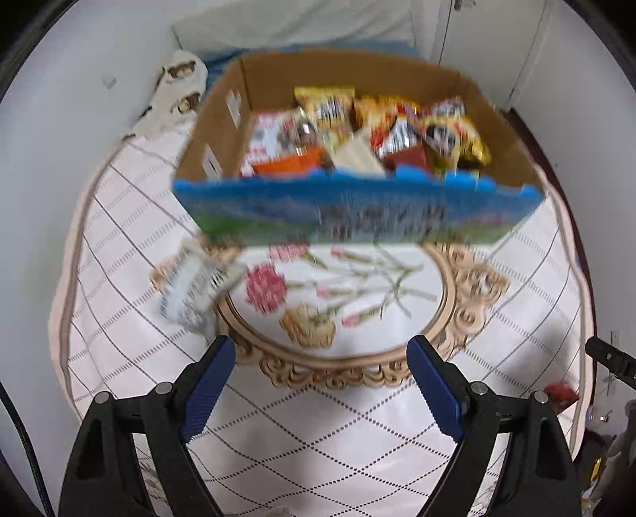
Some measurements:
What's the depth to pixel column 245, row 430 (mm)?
Along the camera's viewing axis, pixel column 245, row 430 is 188mm out.

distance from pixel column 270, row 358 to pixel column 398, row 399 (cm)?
The distance from pixel column 270, row 358 to pixel column 398, row 399 is 12.8cm.

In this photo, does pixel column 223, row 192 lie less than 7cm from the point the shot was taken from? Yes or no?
no

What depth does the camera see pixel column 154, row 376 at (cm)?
Measured from the camera, pixel column 154, row 376 is 19.5cm away.

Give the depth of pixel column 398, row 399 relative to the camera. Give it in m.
The distance from the camera to pixel column 398, row 399 is 0.198m.

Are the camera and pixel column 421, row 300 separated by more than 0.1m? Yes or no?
yes

